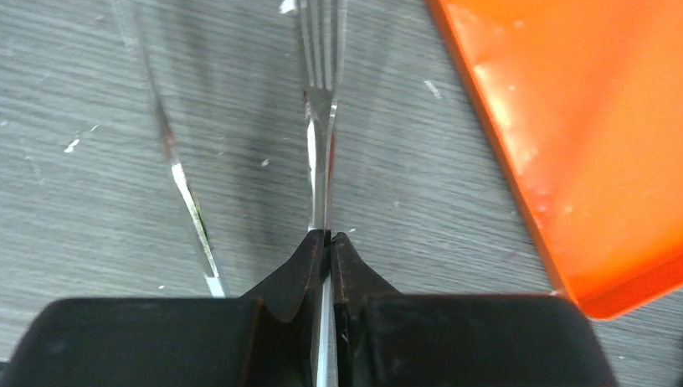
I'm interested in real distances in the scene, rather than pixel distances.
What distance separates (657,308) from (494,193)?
120mm

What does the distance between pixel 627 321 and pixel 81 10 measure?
0.962 ft

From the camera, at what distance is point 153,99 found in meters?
0.14

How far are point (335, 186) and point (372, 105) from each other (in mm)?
38

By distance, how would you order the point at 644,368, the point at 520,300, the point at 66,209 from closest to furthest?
the point at 520,300 < the point at 66,209 < the point at 644,368

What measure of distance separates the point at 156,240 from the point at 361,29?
0.13m

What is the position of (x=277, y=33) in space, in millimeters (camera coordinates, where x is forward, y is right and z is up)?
(141, -25, 62)

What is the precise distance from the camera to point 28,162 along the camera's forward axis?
145 mm

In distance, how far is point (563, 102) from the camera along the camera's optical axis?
0.513 feet

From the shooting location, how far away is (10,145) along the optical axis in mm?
143

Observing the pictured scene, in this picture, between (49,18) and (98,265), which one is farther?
(98,265)

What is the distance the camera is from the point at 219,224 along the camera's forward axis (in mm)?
160

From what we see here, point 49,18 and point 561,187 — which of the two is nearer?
point 49,18

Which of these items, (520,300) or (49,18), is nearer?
(520,300)

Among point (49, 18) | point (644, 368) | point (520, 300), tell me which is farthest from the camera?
point (644, 368)

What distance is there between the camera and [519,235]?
0.576ft

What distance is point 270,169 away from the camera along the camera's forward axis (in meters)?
0.16

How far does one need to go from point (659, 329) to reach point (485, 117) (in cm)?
16.3

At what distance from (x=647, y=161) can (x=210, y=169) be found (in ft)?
0.65

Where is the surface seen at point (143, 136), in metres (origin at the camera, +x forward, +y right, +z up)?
(0.147, -0.082, 0.023)

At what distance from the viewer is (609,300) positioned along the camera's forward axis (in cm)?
18.3

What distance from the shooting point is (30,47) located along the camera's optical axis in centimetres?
13.4

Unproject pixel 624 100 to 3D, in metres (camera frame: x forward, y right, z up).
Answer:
(0.159, 0.123, 0.040)
